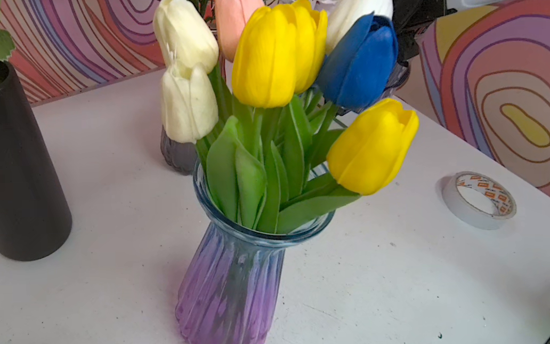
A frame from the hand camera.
(1) In this picture, how far from the camera is the tape roll seen at x=480, y=199?
Solution: The depth is 63.7 cm.
(2) distance camera the point at x=33, y=245
Solution: About 35.5 cm.
(3) How much distance separates the camera from the point at x=261, y=269?
Solution: Close to 27.8 cm.
(4) Find the difference in distance from the camera, the point at x=372, y=240 versus the point at x=395, y=335.
Solution: Approximately 9.4 cm.
(5) Which is closer: the point at x=457, y=275, the point at x=518, y=215?
Solution: It's the point at x=457, y=275.
(6) How far off is the point at x=268, y=21 from whoever took this picture?
Solution: Looks like 17.2 cm.
(7) The point at x=457, y=275 to the tape roll seen at x=480, y=199, how far?
Solution: It's about 14.7 cm.
